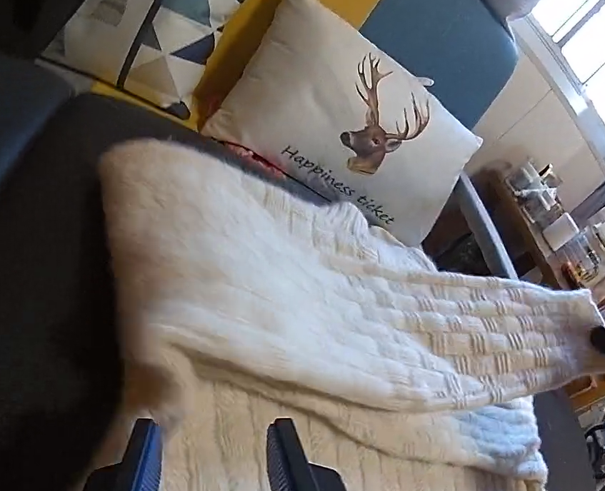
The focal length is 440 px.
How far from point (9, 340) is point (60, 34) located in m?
0.62

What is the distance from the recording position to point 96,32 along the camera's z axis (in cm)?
57.9

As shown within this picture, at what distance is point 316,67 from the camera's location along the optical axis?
2.324ft

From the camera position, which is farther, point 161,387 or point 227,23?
point 227,23

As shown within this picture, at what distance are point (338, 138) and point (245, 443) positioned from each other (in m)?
0.65

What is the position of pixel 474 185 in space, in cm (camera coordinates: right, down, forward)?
(60.6, -22.5, 145.7)

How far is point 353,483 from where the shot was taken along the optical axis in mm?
207

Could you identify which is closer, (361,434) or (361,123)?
(361,434)

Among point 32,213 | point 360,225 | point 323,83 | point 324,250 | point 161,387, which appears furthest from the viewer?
point 323,83

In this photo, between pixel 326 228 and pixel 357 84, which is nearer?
pixel 326 228

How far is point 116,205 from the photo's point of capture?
0.702ft

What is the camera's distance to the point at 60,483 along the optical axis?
12.8 cm

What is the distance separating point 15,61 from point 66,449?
0.29 meters

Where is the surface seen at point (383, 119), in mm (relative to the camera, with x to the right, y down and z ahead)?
(152, -230, 775)

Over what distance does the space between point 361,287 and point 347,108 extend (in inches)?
20.40

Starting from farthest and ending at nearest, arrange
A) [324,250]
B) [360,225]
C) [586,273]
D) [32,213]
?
[586,273] > [360,225] > [324,250] > [32,213]

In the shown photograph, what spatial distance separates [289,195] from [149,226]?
139 mm

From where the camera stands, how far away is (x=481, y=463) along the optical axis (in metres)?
0.29

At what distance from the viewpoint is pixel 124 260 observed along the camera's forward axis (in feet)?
0.64

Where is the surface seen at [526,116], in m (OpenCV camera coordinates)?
(0.746, -0.442, 1.276)

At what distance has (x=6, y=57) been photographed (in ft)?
0.88

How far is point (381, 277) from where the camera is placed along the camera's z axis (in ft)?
1.07

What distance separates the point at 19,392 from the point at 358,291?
21.7 centimetres
